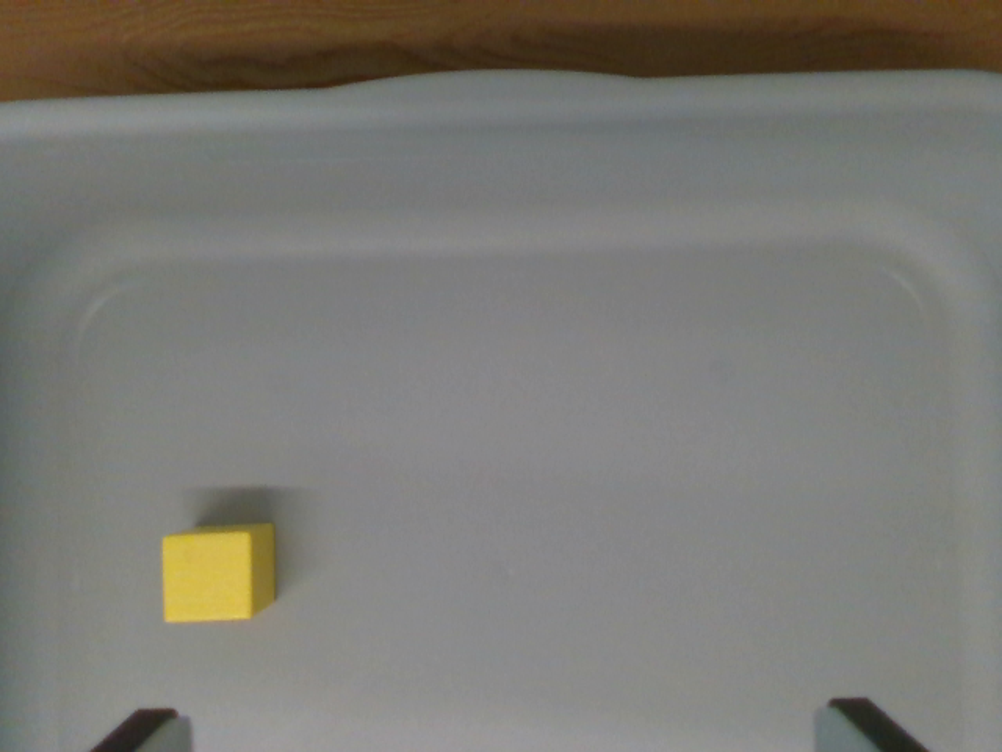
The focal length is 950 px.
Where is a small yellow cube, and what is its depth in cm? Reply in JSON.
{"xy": [218, 574], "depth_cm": 47.7}
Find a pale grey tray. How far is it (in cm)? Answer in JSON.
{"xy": [517, 173], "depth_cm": 50.6}
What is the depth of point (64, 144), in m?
0.46
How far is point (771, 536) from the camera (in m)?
0.52
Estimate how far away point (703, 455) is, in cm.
52.1
